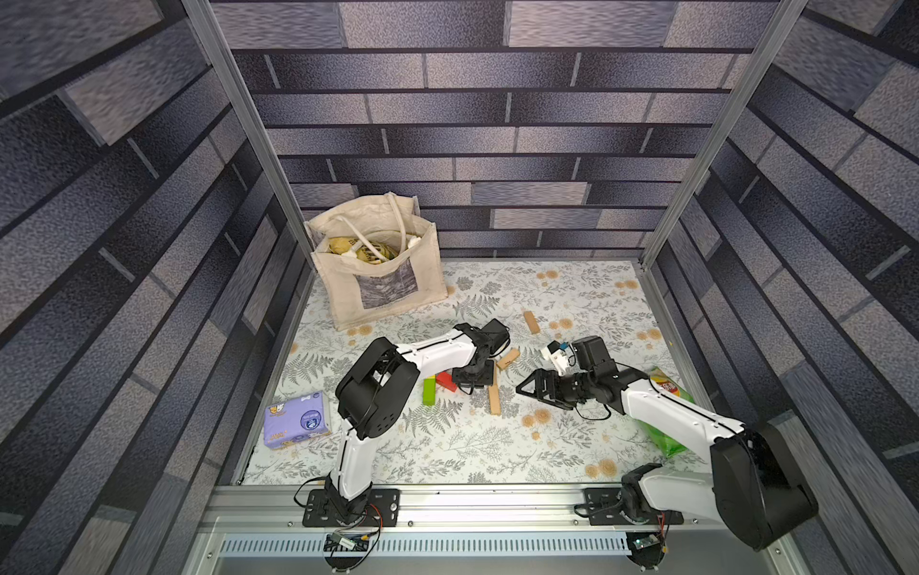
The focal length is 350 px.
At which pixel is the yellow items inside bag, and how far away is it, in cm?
(339, 246), 92.3 cm
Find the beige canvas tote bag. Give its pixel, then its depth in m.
(375, 256), 0.915 m
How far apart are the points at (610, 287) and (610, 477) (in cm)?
59.3
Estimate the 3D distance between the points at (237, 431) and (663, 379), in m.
1.072
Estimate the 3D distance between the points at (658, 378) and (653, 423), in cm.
36.7
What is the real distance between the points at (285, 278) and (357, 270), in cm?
37.1
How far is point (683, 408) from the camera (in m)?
0.529
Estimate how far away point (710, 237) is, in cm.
95.7
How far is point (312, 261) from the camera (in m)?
0.847
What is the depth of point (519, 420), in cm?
88.3
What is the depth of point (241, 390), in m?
0.872
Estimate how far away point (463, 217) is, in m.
1.144
